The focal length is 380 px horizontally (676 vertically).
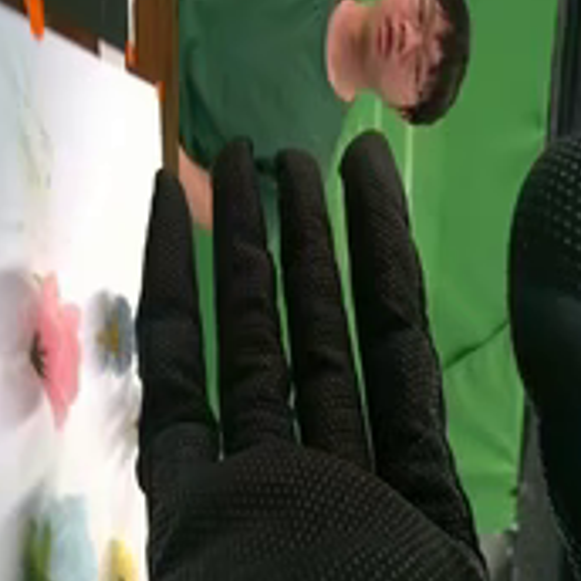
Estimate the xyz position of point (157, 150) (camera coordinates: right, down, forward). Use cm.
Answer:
(-13.8, -8.1, 39.4)

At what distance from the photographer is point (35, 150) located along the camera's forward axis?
21.8 cm

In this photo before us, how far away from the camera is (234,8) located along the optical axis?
0.82 meters

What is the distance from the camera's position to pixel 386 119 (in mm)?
1193

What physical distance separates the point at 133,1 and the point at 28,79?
15.7 centimetres

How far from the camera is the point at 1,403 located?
196mm

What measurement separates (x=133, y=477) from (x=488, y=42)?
3.995 ft

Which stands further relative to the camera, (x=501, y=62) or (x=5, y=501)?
(x=501, y=62)

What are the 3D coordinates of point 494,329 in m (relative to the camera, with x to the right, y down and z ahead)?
(0.653, 0.070, 1.213)

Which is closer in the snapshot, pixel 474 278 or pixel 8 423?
pixel 8 423

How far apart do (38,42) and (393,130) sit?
109.9 centimetres

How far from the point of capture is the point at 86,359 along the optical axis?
0.27 meters

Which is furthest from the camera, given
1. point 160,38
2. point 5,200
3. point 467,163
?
point 467,163

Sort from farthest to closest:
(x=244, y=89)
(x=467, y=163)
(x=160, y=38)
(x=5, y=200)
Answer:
(x=467, y=163)
(x=244, y=89)
(x=160, y=38)
(x=5, y=200)

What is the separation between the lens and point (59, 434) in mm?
241

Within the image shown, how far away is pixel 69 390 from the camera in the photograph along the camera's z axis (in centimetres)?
21.5

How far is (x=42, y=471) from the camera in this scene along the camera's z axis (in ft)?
0.74

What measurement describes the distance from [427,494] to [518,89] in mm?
1282

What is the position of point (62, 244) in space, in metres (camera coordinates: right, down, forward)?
(-0.145, -0.016, 0.242)

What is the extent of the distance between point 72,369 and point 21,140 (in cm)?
7.6

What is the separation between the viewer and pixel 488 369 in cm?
123.8

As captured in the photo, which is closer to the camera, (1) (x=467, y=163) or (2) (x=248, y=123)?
(2) (x=248, y=123)

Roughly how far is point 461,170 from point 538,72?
268 mm
